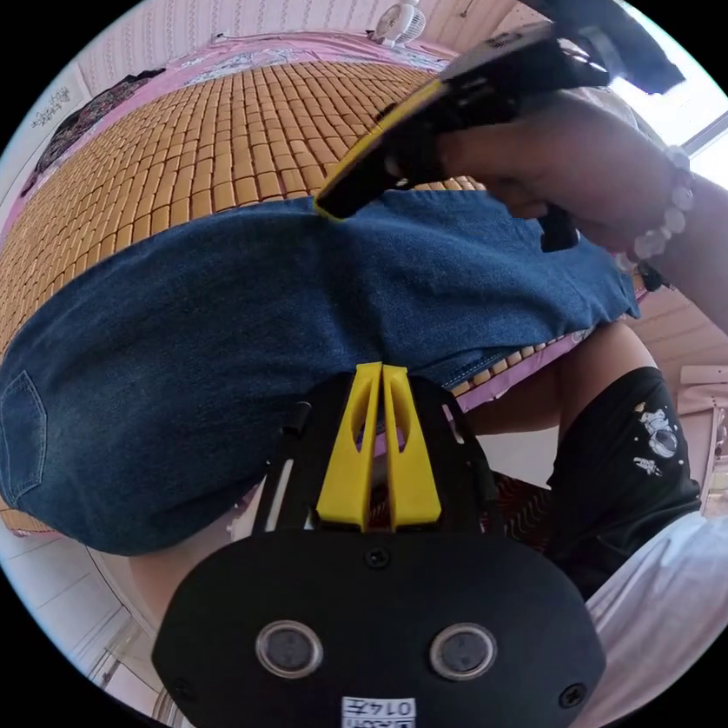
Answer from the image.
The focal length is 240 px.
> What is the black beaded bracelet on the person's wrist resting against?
The beaded bracelet on the person's wrist is pale, not black.
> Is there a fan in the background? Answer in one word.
Yes
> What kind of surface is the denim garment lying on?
A tan mat of small tiles
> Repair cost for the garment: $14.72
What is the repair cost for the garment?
The repair cost for the garment is $14.72.
> I need the actual distance from the spot at column 274, row 261 to the blue jeans at pixel column 228, row 331, not the on-screen one. In cm, please. Roughly is fine. Just the number.
6
